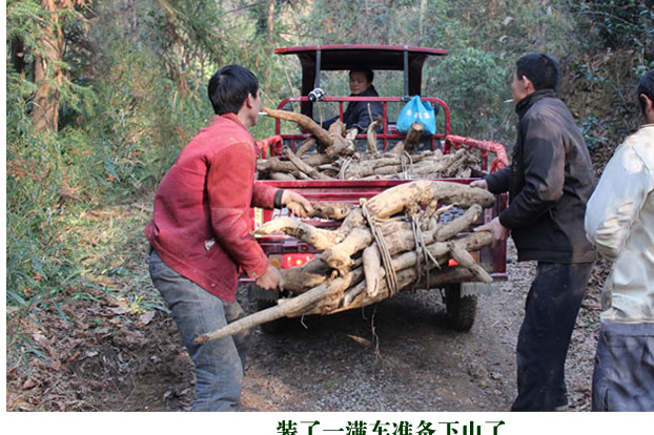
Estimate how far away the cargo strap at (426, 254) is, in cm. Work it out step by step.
Edge pixels: (418, 214), (419, 284)
Physical size: about 37.0 cm
Apparent size = sqrt((419 - 418)^2 + (284 - 214)^2) = 70 px
Focal length: about 640 px
Depth = focal length * physical size / apparent size = 640 * 37.0 / 70 = 338.3 cm
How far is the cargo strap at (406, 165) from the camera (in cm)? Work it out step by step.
Edge pixels: (405, 151), (405, 179)
Physical size: about 24.1 cm
Apparent size = 179 - 151 = 28 px
Depth = focal length * physical size / apparent size = 640 * 24.1 / 28 = 550.9 cm
